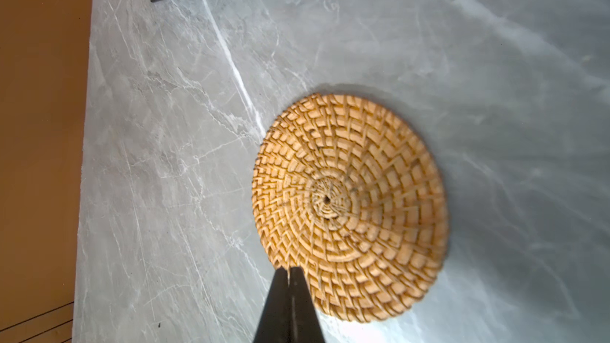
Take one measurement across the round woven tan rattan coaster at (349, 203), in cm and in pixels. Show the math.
True size ≈ 9.3 cm
Edges: (292, 266), (418, 138)
Size in the image = √((418 − 292)² + (266 − 138)²) = 180 px
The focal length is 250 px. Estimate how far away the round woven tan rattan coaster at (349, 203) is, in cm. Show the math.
Distance from the camera = focal length × true size ÷ size in the image = 250 × 9.3 ÷ 180 = 12.9 cm
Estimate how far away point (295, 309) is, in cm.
7.1
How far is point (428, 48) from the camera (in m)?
0.107
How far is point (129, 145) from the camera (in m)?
0.292
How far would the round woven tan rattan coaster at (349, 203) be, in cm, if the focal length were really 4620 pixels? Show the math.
Distance from the camera = focal length × true size ÷ size in the image = 4620 × 9.3 ÷ 180 = 238.7 cm
